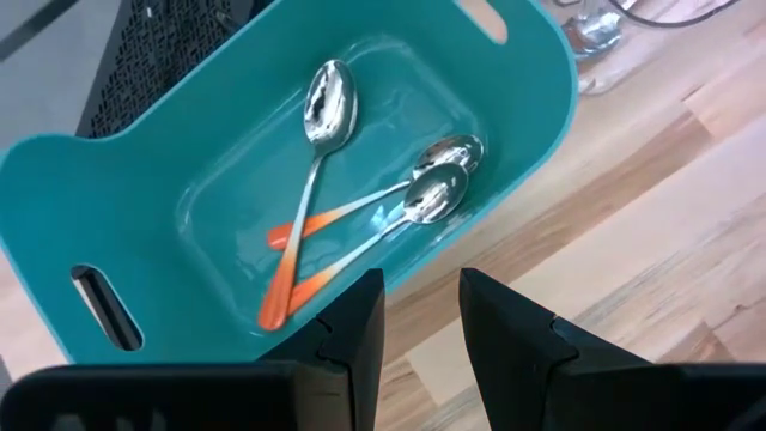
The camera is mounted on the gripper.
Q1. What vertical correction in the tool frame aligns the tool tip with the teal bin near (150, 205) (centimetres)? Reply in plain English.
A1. The up/down offset of the teal bin near (150, 205) from the tool axis, in the gripper's own frame, is 3.1cm down.

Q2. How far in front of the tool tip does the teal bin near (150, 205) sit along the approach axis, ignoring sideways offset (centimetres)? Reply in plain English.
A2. Counting only the direction the gripper points, the teal bin near (150, 205) is ahead of the jaw tips by 17.1cm.

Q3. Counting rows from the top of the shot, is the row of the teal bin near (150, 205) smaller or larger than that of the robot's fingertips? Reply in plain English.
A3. The row number is smaller for the teal bin near (150, 205).

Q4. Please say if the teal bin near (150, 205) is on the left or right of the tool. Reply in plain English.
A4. To bring the tool in line with the teal bin near (150, 205), nudge it left.

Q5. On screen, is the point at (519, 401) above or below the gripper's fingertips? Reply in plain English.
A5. In the camera image, the point at (519, 401) is below the gripper's fingertips.

